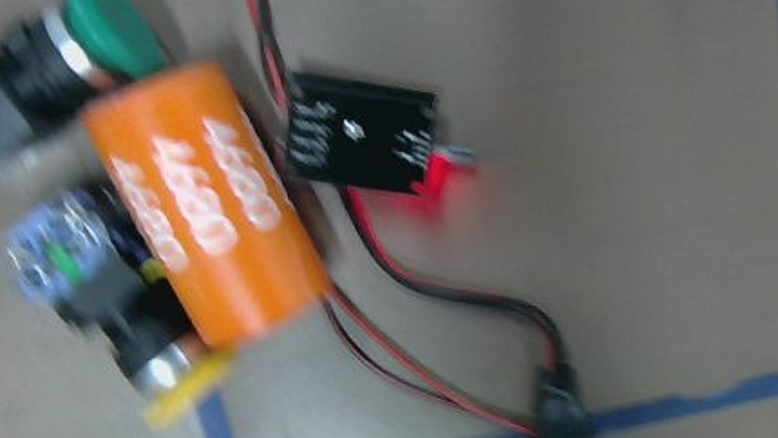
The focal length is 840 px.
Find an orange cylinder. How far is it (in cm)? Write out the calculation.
Position in the image: (174, 138)
Edge pixels: (145, 82), (271, 326)
Span in pixels = √((271 − 145)² + (326 − 82)²) = 275 px
Real span ≈ 8.4 cm
Depth = focal length × real span ÷ span in pixels = 840 × 8.4 ÷ 275 = 25.7 cm
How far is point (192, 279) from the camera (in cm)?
26.0
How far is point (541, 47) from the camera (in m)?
0.298
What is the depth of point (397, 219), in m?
0.304
